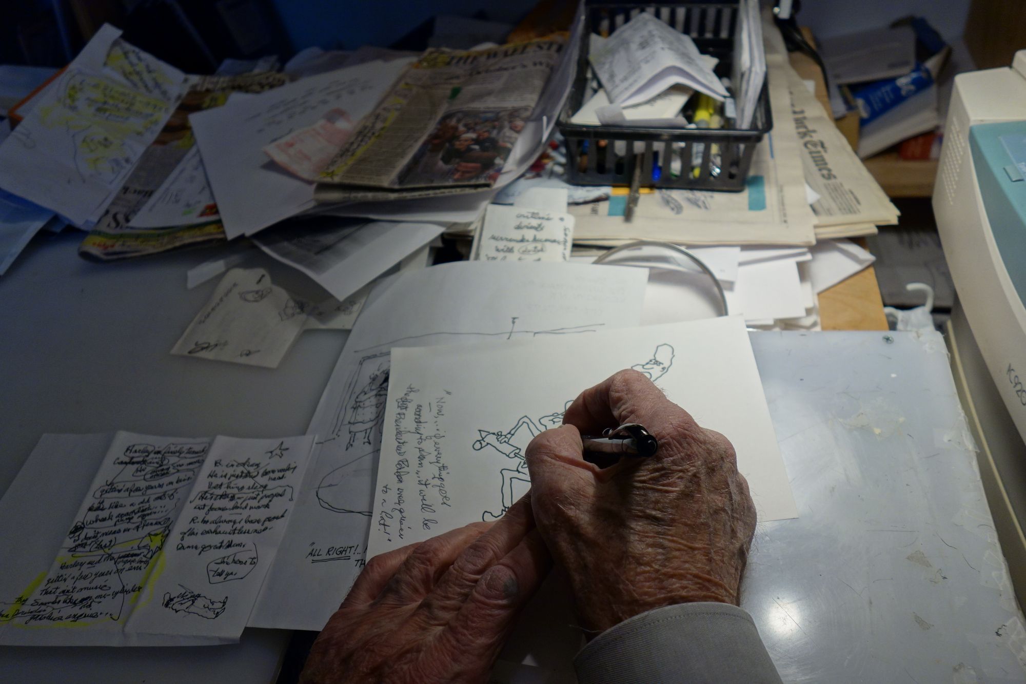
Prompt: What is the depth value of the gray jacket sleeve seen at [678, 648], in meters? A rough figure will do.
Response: 0.38 meters.

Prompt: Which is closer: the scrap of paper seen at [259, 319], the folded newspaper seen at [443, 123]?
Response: The scrap of paper.

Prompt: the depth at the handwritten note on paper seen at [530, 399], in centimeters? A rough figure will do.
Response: 53 centimeters.

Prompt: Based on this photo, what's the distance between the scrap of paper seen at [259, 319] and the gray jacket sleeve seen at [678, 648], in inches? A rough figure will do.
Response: 17 inches.

